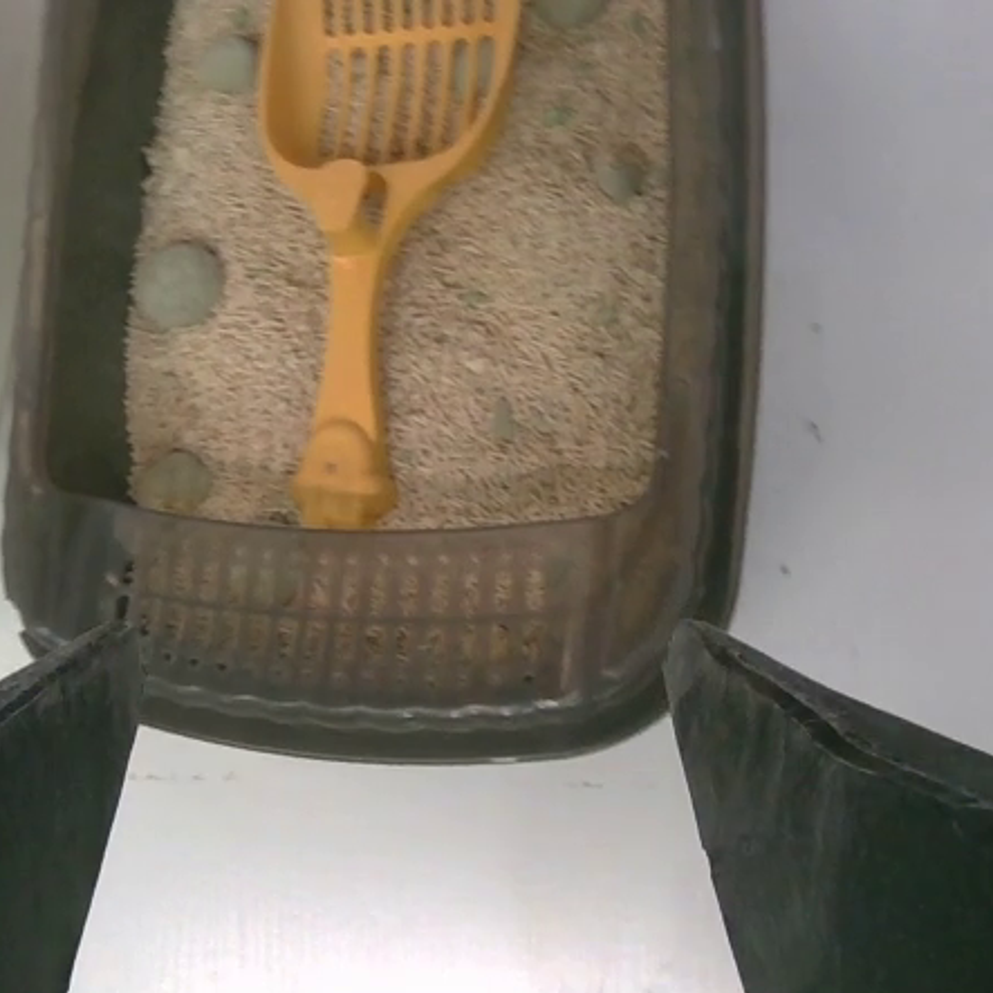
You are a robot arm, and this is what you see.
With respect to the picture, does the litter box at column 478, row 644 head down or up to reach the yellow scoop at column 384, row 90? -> Up.
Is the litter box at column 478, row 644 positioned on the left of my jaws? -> No.
